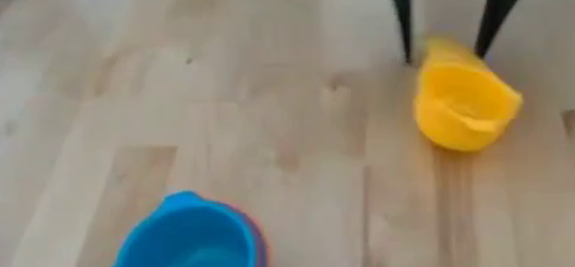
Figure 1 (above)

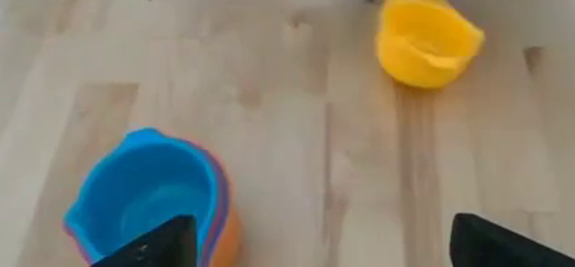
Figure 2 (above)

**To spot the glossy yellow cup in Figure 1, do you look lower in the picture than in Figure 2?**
yes

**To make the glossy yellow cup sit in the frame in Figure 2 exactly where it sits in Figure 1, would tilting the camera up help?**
yes

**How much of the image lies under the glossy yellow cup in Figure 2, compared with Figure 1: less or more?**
more

